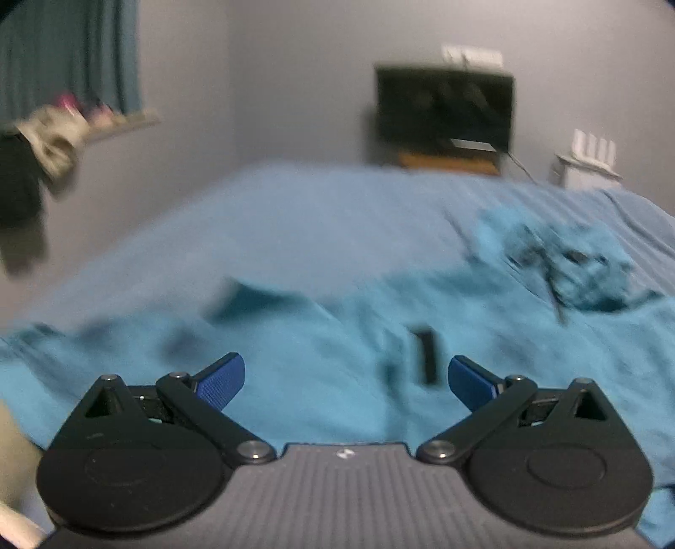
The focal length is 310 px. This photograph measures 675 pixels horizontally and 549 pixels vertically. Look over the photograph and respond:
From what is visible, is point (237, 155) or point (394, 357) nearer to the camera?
point (394, 357)

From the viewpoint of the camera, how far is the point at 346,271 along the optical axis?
462mm

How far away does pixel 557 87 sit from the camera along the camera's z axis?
4.047ft

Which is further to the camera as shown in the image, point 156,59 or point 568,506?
point 156,59

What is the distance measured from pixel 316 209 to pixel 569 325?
1.751ft

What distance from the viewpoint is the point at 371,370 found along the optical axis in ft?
0.931

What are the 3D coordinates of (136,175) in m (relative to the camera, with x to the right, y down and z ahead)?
(-1.095, -0.544, 1.307)

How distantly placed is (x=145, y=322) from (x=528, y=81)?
1.971 metres

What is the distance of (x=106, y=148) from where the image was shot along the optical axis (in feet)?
3.582

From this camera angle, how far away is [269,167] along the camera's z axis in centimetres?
101.6

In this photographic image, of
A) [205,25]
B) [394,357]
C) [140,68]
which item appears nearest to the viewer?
[394,357]

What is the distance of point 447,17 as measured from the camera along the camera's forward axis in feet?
4.067

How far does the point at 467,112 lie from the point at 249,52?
1.445 m

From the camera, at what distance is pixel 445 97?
140.0 centimetres

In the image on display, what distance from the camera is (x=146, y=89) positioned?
3.974 ft

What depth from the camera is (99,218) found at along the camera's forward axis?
3.733ft

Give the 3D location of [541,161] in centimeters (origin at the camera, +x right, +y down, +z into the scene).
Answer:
(113.8, -69.1, 148.6)

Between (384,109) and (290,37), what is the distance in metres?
0.819

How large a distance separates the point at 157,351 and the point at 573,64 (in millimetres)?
2159

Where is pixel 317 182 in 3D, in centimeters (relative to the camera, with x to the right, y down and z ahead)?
(-8.1, -27.1, 84.7)

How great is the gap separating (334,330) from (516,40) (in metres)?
1.908

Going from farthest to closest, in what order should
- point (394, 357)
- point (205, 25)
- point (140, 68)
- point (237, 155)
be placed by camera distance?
point (237, 155) → point (205, 25) → point (140, 68) → point (394, 357)

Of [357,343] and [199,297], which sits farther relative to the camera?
[199,297]
